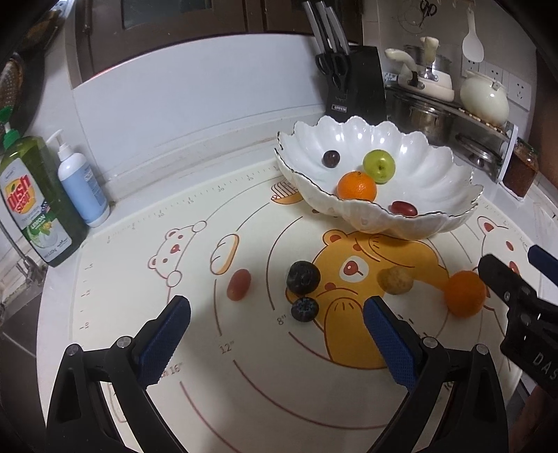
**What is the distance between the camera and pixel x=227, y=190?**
I'd say 30.8 centimeters.

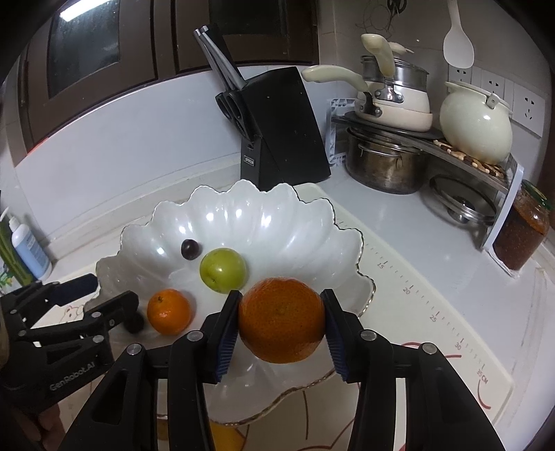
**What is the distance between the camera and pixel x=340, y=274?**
I'd say 19.7 centimeters.

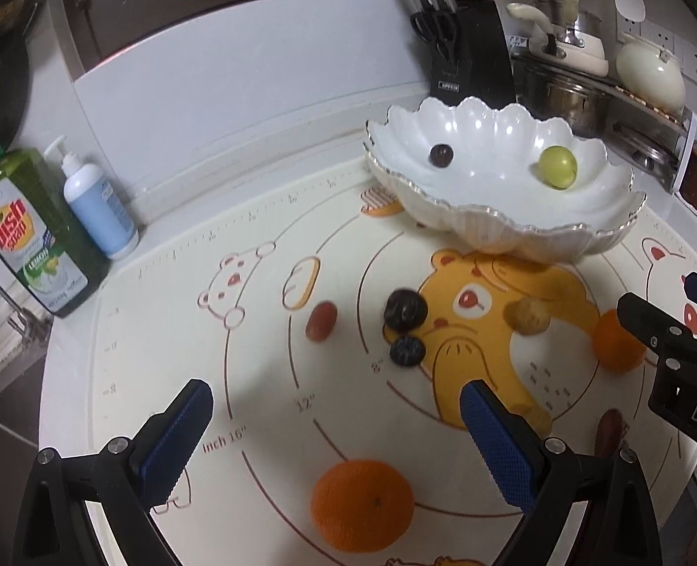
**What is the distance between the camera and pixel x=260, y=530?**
I'd say 12.1 centimeters.

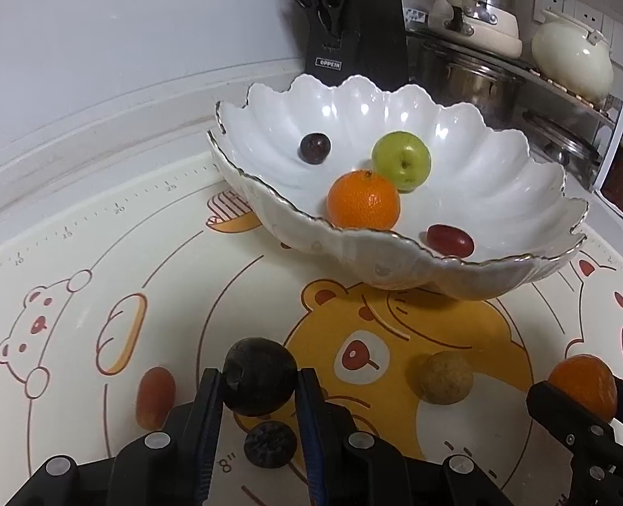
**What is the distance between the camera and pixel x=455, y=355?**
I'd say 14.8 centimeters.

